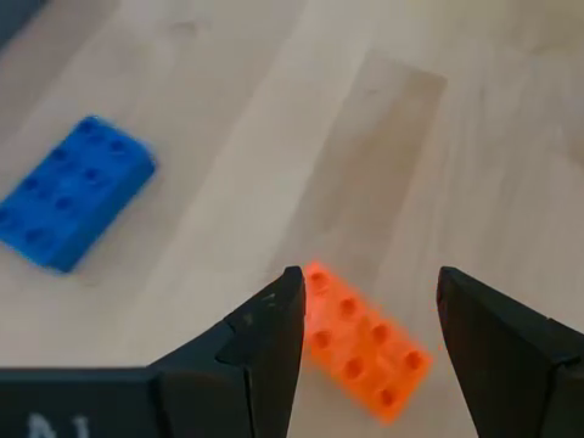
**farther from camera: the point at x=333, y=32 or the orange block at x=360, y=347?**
The point at x=333, y=32.

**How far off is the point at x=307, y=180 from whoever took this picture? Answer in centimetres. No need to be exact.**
19 centimetres.

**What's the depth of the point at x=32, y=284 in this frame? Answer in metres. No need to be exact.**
0.18 metres.

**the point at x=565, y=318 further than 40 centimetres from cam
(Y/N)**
N.

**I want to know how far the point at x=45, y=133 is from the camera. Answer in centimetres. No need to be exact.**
20 centimetres.

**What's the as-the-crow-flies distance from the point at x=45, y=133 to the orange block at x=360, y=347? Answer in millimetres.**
179 millimetres.

